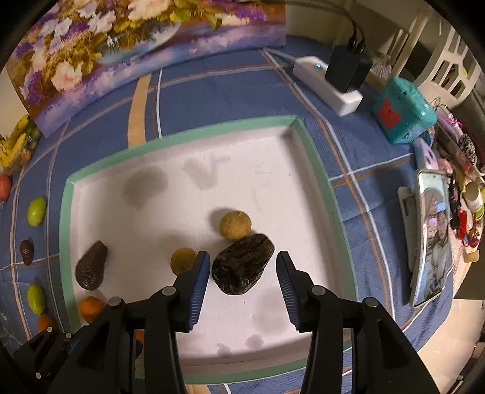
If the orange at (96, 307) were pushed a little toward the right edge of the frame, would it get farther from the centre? no
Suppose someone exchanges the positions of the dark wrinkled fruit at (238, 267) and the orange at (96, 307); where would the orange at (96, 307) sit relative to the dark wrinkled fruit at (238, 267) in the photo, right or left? right
